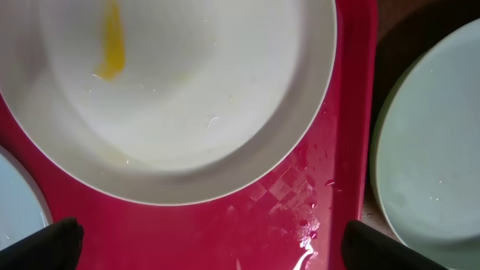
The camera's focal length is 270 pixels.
Query: The white plate located at (x=146, y=132), left of the hand or right of it?
Result: left
Query: Vertical misalignment, gripper frame, to the tray located at (x=256, y=237): how much and which way? In mm, please.
Result: 83 down
Query: Check: the tray located at (x=256, y=237) lies to the left of the end effector?
Result: no
